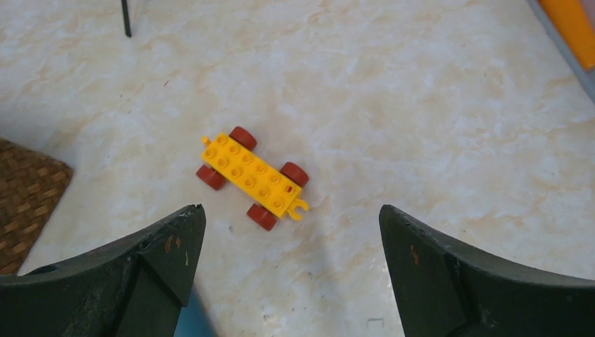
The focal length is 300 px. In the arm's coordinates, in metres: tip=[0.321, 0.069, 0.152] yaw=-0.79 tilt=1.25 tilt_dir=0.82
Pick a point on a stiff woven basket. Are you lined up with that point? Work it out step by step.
Stiff woven basket: at (36, 177)
Where the gripper would land, going straight down: (309, 248)
Offset right in the picture ≈ -0.248 m
Offset up in the picture ≈ 0.063 m
Picture right, in the arm's axes = (cos(yaw), sin(yaw)) = (cos(-0.79), sin(-0.79)) = (0.704, -0.710)
Picture up, in the arm's axes = (-sin(yaw), cos(yaw)) = (0.710, 0.704)
Move = offset right × picture right + offset up × picture up = -0.248 × (0.704, -0.710) + 0.063 × (0.710, 0.704) = (-0.130, 0.220) m
Goal = tip + move = (0.321, 0.069) + (-0.130, 0.220) = (0.191, 0.289) m
Length of the move = √((-0.130)² + 0.220²) = 0.256 m
Lined up (within 0.02 m)? 0.256 ≥ 0.02, so no
